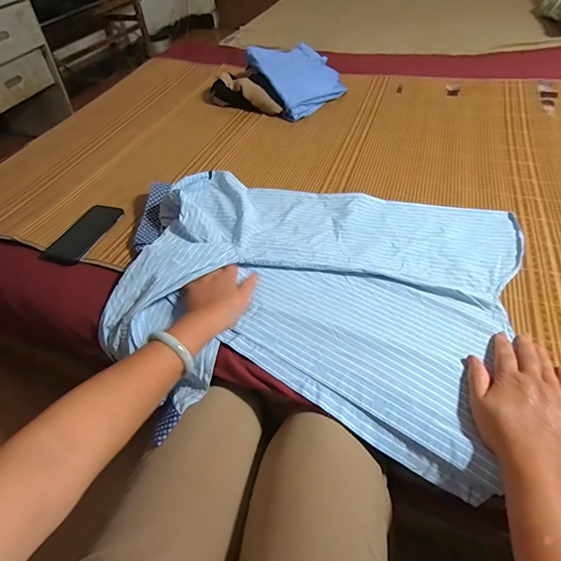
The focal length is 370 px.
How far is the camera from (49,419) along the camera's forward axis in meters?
0.347

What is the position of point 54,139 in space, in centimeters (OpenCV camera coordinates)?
(-63.1, -39.5, 93.8)

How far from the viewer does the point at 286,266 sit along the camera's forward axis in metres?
0.608

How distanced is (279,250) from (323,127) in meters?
0.476

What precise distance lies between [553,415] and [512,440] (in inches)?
2.26

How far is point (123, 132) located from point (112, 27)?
5.732ft

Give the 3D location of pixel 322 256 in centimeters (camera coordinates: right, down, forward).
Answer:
(6.5, -4.3, 62.0)

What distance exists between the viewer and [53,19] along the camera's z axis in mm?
1562

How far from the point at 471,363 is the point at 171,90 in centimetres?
111.1

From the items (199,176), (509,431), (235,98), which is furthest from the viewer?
(235,98)

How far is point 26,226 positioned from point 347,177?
2.223 ft

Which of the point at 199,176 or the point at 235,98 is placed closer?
the point at 199,176

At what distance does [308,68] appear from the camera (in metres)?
1.039

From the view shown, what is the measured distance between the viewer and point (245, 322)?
0.549m

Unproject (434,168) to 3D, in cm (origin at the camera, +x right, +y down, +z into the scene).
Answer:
(32.5, -24.4, 81.6)

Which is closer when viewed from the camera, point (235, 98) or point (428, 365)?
point (428, 365)

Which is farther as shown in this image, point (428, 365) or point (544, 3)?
point (544, 3)

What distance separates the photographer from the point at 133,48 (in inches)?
89.08

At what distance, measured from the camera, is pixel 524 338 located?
534 millimetres

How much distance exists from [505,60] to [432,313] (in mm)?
981

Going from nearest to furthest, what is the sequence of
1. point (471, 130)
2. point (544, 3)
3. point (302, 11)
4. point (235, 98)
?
point (471, 130), point (235, 98), point (544, 3), point (302, 11)

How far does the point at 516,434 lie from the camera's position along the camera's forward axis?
17.22 inches

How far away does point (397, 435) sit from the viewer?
1.571 feet
